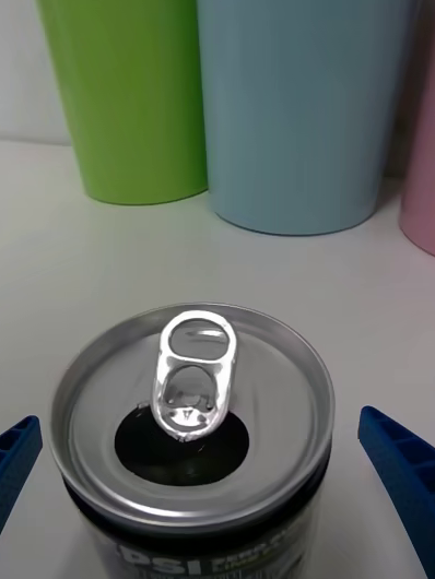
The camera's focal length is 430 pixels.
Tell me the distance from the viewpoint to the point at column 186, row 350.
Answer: Approx. 8.7 centimeters.
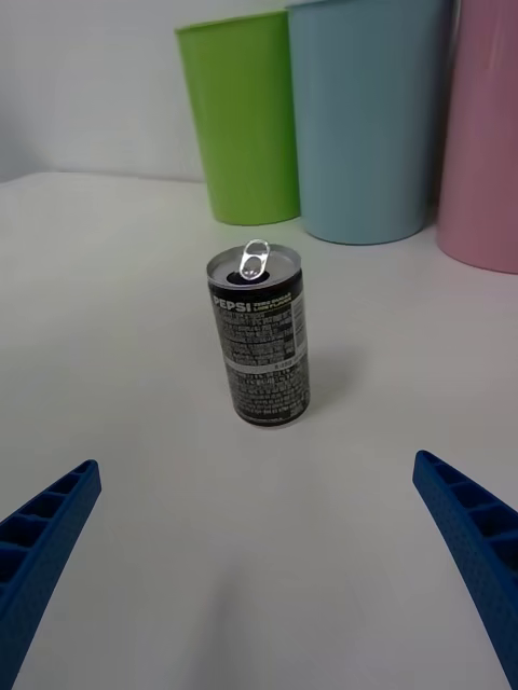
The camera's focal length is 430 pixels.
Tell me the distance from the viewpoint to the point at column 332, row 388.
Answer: Approx. 29.3 centimeters.
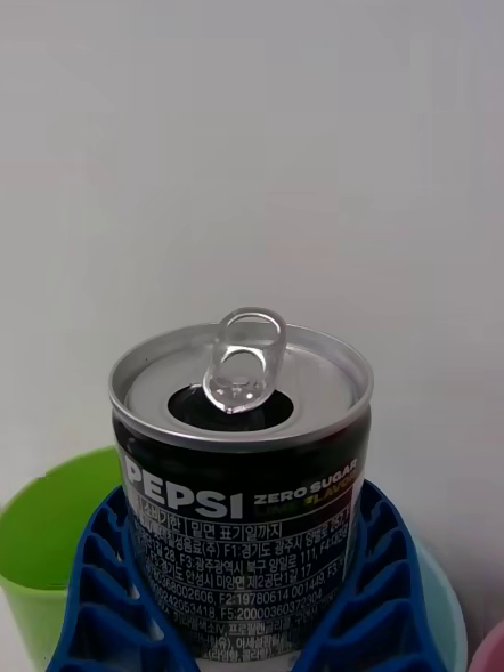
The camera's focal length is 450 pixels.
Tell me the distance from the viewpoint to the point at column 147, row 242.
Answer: Approx. 34.3 centimeters.
